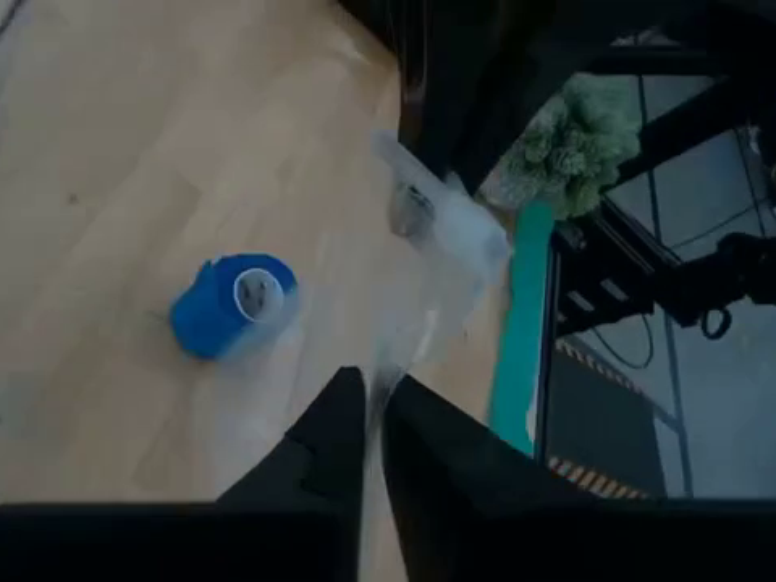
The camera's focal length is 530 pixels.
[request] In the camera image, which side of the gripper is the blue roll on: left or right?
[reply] Left
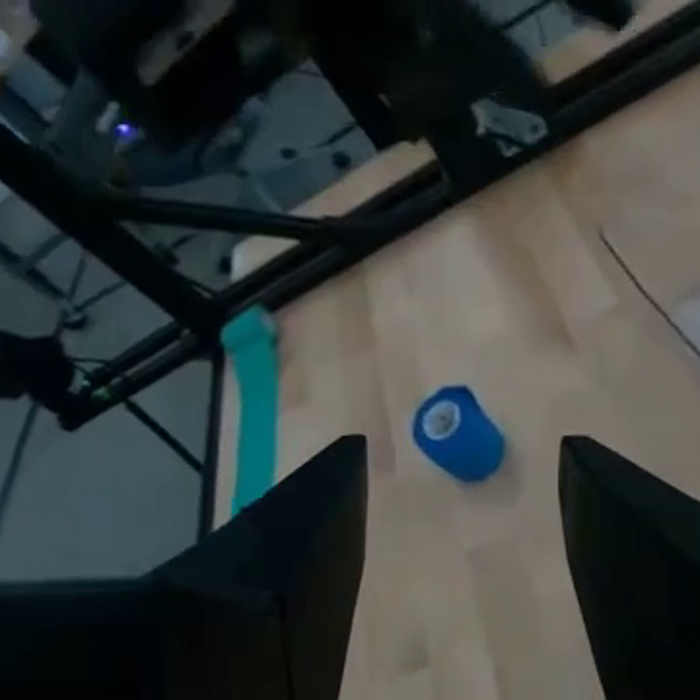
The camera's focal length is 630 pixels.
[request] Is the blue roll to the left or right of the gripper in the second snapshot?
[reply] Right
